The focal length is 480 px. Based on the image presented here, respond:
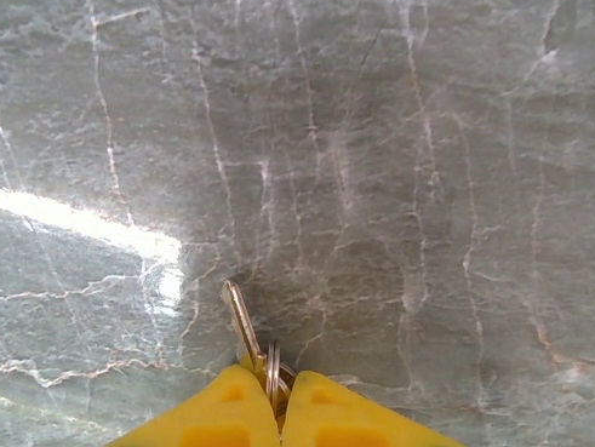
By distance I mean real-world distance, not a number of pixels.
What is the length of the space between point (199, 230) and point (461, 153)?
1.86 inches

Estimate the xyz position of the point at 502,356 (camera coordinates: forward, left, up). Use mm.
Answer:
(91, -39, -26)

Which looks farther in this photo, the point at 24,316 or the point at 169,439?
the point at 24,316

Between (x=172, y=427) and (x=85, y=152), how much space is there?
0.157ft

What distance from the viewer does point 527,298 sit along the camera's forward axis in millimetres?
87

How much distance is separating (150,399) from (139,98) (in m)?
0.060

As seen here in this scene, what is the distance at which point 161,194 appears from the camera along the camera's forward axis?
0.083 metres

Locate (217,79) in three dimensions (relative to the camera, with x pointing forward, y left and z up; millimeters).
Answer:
(77, 13, 24)

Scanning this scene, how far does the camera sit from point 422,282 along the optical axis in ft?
0.286

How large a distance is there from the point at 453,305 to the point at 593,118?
0.128 feet

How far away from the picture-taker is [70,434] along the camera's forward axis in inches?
3.96

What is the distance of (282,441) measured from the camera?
67mm

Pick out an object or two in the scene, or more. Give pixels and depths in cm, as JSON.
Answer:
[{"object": "counter", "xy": [438, 116], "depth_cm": 7.8}]

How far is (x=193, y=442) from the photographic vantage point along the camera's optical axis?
0.070 metres

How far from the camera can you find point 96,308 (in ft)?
0.298

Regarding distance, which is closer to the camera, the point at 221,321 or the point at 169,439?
the point at 169,439

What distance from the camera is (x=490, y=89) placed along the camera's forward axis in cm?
7.6
